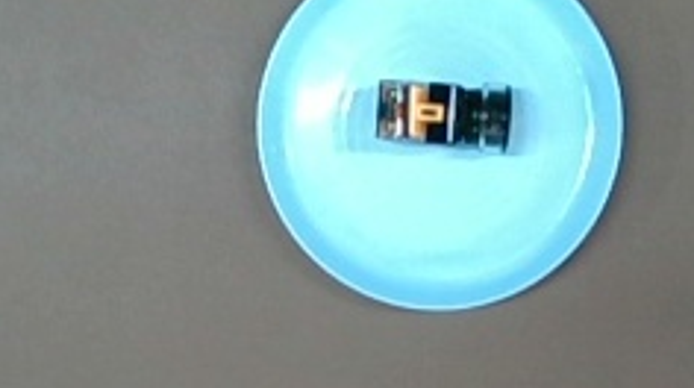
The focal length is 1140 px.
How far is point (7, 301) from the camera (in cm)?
62.0
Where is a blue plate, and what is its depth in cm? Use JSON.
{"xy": [416, 224], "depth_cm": 59.7}
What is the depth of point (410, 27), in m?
0.58
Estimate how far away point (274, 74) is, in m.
0.58
